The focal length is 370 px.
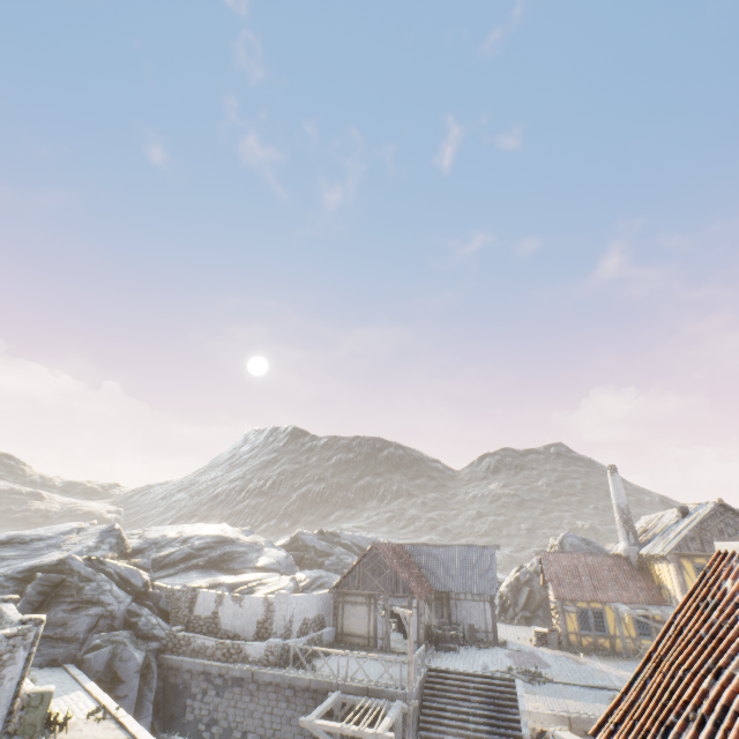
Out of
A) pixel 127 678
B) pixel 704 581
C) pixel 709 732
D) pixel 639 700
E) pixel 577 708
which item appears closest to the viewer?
pixel 709 732

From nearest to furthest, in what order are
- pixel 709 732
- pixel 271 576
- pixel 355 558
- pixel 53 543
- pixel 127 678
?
pixel 709 732 → pixel 127 678 → pixel 53 543 → pixel 271 576 → pixel 355 558

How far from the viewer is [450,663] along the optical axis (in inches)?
809

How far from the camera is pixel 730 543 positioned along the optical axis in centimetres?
698

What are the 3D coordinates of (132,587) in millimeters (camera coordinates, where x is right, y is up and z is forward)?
(-14319, -13134, 22297)

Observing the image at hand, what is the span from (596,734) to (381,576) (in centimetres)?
1918

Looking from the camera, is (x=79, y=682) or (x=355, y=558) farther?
(x=355, y=558)

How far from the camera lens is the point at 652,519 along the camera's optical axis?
98.9ft

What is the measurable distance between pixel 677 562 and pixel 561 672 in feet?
31.4

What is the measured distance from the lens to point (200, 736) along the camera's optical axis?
17719 mm

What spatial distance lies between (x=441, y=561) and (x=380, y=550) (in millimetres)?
7579

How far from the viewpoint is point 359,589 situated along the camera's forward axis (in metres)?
23.8

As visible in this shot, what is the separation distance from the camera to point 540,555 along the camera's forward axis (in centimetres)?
2811

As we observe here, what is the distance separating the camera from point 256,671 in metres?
18.4

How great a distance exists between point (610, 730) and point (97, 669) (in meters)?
22.2

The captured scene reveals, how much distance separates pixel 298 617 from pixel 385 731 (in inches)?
372

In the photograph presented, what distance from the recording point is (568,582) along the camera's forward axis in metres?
25.9

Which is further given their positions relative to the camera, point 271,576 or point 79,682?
point 271,576

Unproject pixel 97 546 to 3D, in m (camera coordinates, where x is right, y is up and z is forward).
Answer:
(-19.17, -12.49, 26.05)

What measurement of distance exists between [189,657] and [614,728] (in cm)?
2178

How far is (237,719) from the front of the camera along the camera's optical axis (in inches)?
696

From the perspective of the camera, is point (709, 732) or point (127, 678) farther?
point (127, 678)

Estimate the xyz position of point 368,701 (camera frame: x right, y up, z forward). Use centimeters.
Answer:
(-2, -1409, 1568)
